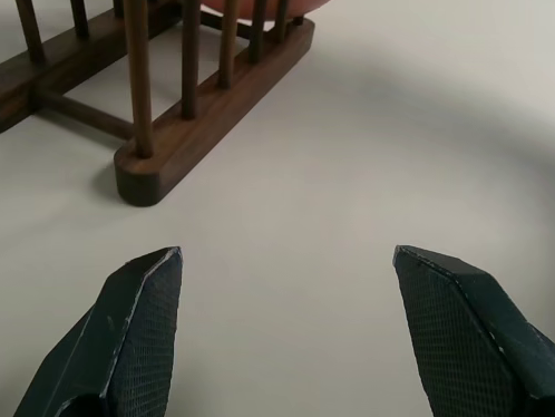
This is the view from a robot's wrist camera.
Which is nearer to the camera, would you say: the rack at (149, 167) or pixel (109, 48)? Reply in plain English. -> The rack at (149, 167) is closer to the camera.
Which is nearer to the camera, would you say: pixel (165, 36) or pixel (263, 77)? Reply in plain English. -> Pixel (263, 77) is closer to the camera.
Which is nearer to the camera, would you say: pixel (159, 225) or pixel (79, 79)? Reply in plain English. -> Pixel (159, 225) is closer to the camera.
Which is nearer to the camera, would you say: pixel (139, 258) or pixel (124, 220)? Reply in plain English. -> Pixel (139, 258) is closer to the camera.
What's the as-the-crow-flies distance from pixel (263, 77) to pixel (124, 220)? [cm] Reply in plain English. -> Somewhere around 13.3 centimetres.
